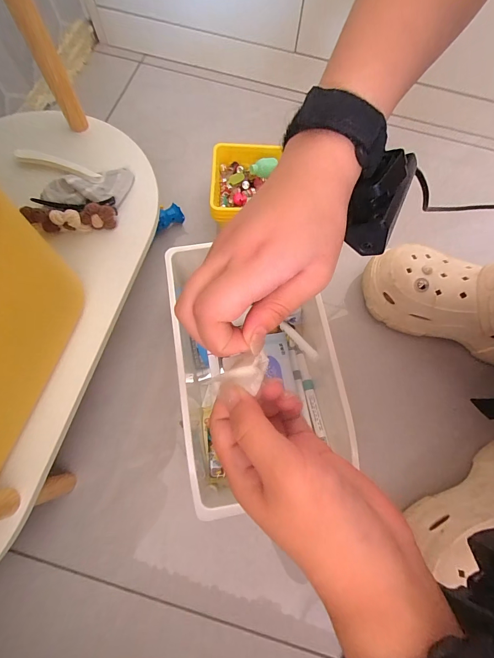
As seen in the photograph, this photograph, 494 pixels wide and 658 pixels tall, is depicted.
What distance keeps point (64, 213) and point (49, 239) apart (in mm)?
40

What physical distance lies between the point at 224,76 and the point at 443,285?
53.8cm

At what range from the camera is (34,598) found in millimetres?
373

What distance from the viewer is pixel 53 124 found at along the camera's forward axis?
412mm

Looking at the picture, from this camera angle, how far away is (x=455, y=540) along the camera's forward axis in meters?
0.32

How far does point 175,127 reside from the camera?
1.853 ft

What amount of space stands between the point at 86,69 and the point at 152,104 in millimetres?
145

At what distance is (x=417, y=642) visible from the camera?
0.12 meters

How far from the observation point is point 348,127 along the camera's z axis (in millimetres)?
168

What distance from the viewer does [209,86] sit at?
1.925ft

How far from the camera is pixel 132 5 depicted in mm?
539

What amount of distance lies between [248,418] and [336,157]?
0.15 meters

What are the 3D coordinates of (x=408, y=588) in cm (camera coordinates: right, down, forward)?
(6.6, 10.6, 12.9)

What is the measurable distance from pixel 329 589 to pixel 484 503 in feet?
1.00

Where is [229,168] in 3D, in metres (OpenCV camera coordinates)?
(-0.025, -0.232, 0.457)

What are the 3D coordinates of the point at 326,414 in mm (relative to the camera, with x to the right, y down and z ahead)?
(96, 104, 383)

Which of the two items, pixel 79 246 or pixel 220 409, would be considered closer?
pixel 220 409

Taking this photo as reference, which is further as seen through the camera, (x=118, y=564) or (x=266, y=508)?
(x=118, y=564)

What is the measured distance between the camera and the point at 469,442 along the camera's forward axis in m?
0.41

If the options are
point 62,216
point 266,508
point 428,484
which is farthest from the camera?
point 428,484

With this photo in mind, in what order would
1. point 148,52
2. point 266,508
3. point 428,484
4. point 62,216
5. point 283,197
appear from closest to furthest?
point 266,508, point 283,197, point 62,216, point 428,484, point 148,52

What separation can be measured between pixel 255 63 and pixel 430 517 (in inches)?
28.55
